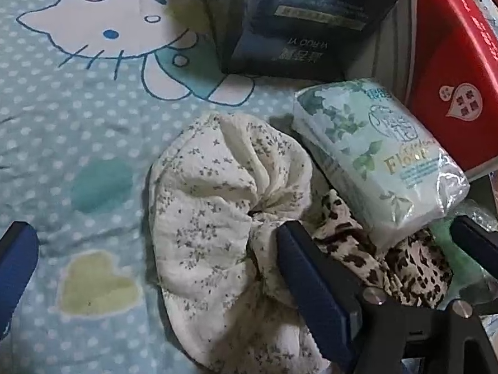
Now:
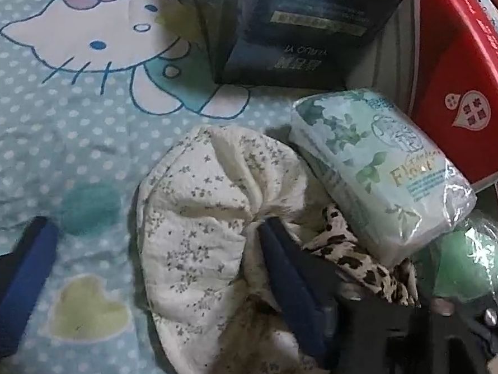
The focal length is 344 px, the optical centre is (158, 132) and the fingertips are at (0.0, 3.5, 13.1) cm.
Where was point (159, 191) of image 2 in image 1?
[170, 171]
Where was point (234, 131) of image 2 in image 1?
[241, 118]
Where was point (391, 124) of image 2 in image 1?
[387, 114]
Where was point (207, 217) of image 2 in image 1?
[215, 196]
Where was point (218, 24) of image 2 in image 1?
[225, 18]
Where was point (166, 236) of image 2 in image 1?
[176, 214]
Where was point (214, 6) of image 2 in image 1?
[220, 1]
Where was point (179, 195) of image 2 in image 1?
[188, 174]
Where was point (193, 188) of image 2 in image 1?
[202, 168]
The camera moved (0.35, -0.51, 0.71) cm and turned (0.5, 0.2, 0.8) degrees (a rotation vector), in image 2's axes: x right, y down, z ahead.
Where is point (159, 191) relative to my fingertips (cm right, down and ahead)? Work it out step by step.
In image 1: (170, 171)
Lens distortion: small
With the camera's turn undone = (170, 171) rotated by (-0.5, -0.2, -0.8) degrees = (169, 174)
Disparity in y = 174 - 191 = -17 px
Pixels from centre = 174 - 132 = 42 px
Depth = (focal length · move down - pixels from centre · move ahead) / disparity = (344 · (-0.51) - 42 · 0.71) / (-17) = (-175.44 - 29.82) / (-17) = -205.26 / (-17) = 12.1 cm
Right of the camera = (x - centre x) · depth / focal length = (159 - 158) · 12.1 / 344 = 0.0 cm
Down from the camera = (y - centre y) · depth / focal length = (191 - 132) · 12.1 / 344 = 2.1 cm
Offset = (right, down, depth) - fingertips = (0.0, 2.1, 12.1) - (0.0, 3.5, 13.1) = (0.0, -1.4, -1.0) cm
Between the fingers? maybe
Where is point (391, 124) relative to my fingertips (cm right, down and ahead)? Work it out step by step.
In image 1: (387, 114)
Lens distortion: too large to triangulate
Depth by eye ≈ 11.8 cm
Right of the camera ≈ 9.6 cm
Down from the camera ≈ -0.3 cm
Offset = (right, down, depth) - fingertips = (9.6, -0.3, 11.8) - (0.0, 3.5, 13.1) = (9.6, -3.8, -1.3) cm
Between the fingers? no
